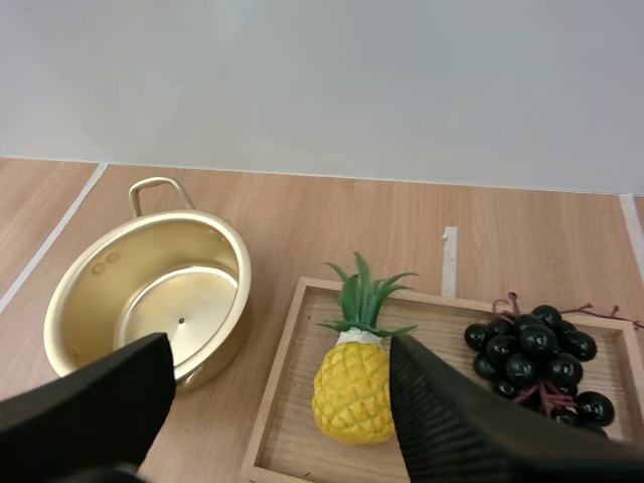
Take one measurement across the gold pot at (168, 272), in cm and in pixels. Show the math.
Physical size ≈ 15.7 cm
Edges: (85, 253), (227, 362)
Size in the image = sqrt((227 - 85)^2 + (362 - 253)^2) = 179 px
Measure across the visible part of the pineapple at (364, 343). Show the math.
Physical size ≈ 10.9 cm
Edges: (355, 443), (371, 281)
Size in the image = sqrt((371 - 355)^2 + (443 - 281)^2) = 163 px
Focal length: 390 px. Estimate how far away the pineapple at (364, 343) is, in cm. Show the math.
Distance = focal length * physical size / size in the image = 390 * 10.9 / 163 = 26.1 cm
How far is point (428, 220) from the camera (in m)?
0.40
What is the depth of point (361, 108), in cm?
36.5
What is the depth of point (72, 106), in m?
0.44
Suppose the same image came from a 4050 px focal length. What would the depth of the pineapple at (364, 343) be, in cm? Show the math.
Distance = focal length * physical size / size in the image = 4050 * 10.9 / 163 = 270.8 cm
